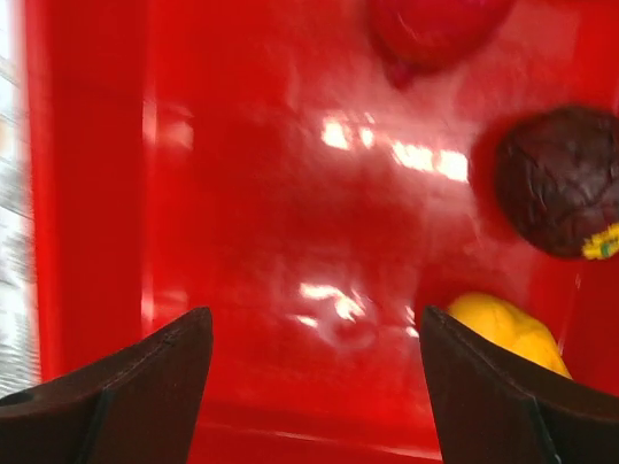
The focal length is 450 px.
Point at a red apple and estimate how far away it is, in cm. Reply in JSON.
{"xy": [440, 13], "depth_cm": 17.8}
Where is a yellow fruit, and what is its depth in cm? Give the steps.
Location: (509, 329)
Opposite edges: (459, 297), (562, 359)
Span in the image = √((562 - 459)² + (359 - 297)²) = 120 px
Physical span ≈ 5.7 cm
Distance = focal length · physical span / span in the image = 450 · 5.7 / 120 = 21.4 cm
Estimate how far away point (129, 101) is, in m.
0.242
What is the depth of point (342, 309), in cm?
26.9
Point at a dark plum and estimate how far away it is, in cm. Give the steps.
Location: (572, 180)
Opposite edges: (548, 111), (600, 259)
Span in the image = √((600 - 548)² + (259 - 111)²) = 157 px
Physical span ≈ 6.9 cm
Distance = focal length · physical span / span in the image = 450 · 6.9 / 157 = 19.8 cm
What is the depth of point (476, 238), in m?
0.252
